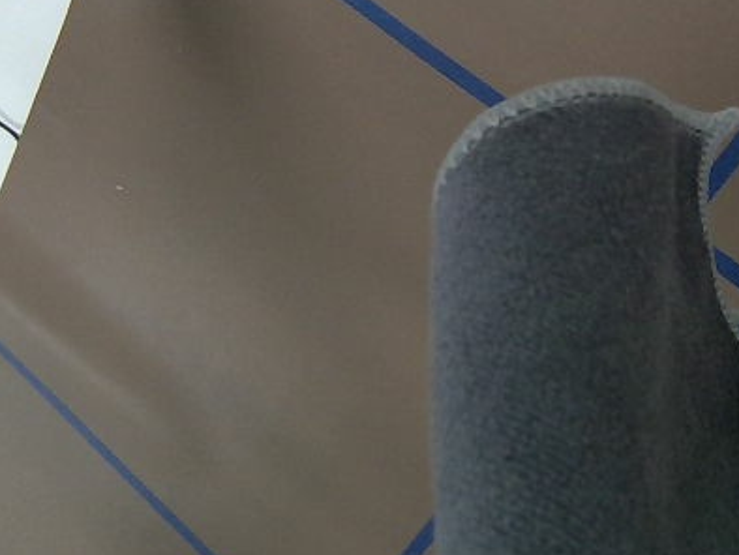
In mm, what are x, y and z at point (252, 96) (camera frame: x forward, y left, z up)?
(538, 73, 113)

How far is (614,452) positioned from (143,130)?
477 millimetres

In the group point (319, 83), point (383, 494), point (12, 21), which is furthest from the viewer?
point (12, 21)

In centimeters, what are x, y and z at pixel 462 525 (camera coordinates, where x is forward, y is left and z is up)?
(17.5, -1.9, -4.9)

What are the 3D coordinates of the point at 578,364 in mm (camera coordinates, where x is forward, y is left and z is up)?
(175, -42, -18)

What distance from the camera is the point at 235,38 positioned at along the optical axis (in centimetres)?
53.3

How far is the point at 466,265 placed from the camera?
18.8 cm

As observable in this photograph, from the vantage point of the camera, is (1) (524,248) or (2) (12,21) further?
(2) (12,21)

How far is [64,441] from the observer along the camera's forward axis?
0.700 metres

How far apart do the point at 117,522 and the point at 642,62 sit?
518 mm

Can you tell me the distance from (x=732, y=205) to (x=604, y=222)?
270mm

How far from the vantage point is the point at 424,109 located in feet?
1.589

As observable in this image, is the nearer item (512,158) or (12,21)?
(512,158)

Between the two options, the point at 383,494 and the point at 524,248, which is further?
the point at 383,494

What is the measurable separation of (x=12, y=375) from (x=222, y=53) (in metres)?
0.335

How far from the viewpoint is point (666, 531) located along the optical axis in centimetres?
18.2

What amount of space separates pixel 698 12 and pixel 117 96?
1.239 feet

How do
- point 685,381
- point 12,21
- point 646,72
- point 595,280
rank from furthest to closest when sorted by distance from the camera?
point 12,21 → point 646,72 → point 685,381 → point 595,280

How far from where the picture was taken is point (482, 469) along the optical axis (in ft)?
0.572

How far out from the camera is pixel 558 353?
0.175 meters

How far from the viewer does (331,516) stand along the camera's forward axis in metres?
0.590

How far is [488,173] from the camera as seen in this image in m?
0.189

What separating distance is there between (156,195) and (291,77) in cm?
13.8
